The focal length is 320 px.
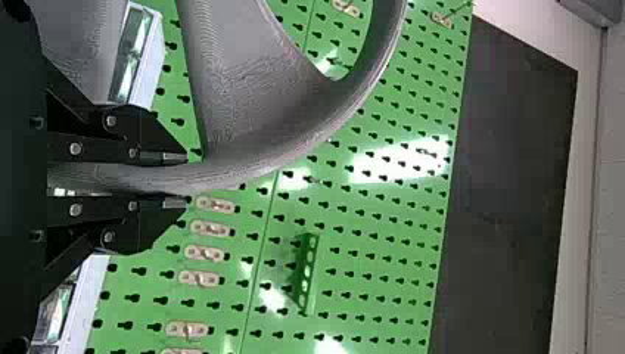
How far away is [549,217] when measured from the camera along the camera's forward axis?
3.743 ft

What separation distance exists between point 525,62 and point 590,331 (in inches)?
41.48

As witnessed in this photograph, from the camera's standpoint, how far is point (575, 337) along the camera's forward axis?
1.20 m

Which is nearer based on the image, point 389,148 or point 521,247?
point 389,148

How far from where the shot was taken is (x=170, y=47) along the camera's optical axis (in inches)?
25.82

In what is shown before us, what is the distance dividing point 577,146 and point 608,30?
589mm

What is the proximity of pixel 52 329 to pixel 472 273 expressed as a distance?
1.02 meters

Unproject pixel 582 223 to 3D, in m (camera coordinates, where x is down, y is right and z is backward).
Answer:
(0.175, 1.084, -1.269)

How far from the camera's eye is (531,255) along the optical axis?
3.608ft

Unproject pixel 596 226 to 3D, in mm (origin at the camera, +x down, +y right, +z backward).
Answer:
(187, 1142, -1274)

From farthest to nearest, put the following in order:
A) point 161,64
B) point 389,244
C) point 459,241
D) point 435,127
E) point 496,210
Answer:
point 496,210, point 459,241, point 435,127, point 389,244, point 161,64

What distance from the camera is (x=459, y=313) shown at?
95.9 cm

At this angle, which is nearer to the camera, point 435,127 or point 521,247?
point 435,127

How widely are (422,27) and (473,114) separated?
0.33 metres

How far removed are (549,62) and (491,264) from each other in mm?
797

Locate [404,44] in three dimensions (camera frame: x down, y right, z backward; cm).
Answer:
(-37.0, 24.8, -86.8)

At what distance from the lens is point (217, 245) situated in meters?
0.65

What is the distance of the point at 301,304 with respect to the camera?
2.197 feet

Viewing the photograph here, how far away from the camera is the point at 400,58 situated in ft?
2.82

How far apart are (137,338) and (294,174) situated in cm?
44.2

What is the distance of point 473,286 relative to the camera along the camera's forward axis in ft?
3.25

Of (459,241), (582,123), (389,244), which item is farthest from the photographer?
(582,123)

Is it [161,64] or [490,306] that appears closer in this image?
[161,64]
